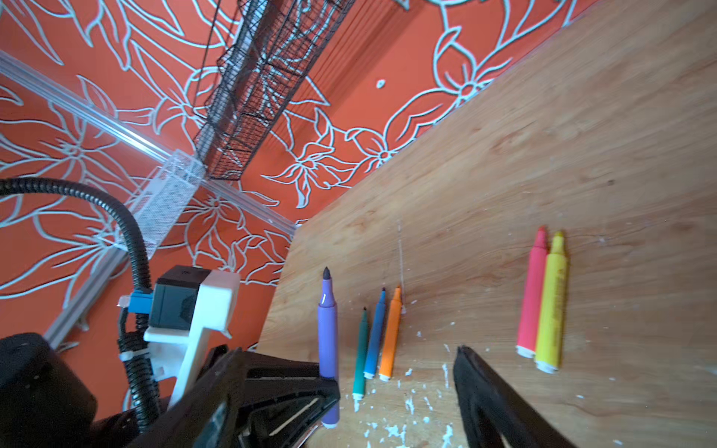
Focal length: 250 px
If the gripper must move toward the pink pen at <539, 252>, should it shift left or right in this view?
right
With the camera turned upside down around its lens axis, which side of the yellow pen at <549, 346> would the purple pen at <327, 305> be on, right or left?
right
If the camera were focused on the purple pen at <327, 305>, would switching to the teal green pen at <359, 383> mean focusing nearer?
no
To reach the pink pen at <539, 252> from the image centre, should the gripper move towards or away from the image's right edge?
towards
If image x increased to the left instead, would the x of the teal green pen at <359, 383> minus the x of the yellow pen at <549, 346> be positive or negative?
positive
